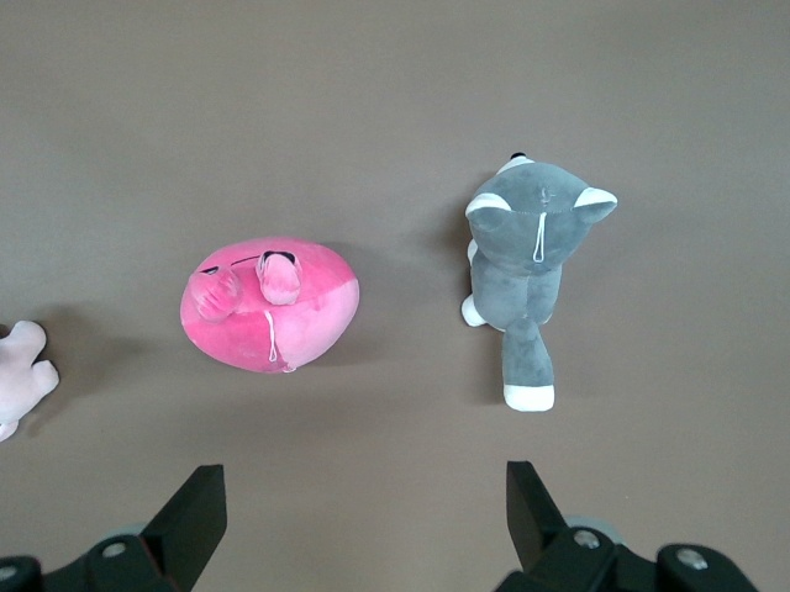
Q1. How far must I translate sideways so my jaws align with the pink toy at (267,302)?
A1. It comes to 10.9 centimetres to the left.

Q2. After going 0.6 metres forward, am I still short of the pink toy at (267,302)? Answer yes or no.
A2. no

